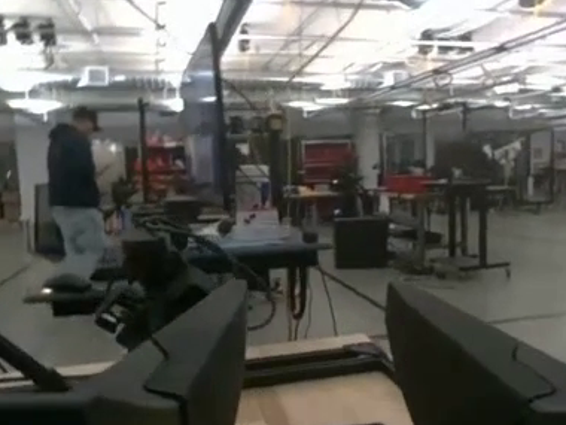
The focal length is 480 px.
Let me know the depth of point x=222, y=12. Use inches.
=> 149.5
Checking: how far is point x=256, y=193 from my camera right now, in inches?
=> 59.2
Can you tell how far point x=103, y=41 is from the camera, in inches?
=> 175.0
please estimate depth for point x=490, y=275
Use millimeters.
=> 4449
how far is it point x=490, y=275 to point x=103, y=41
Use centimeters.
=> 416.6
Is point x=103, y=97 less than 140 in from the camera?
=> no
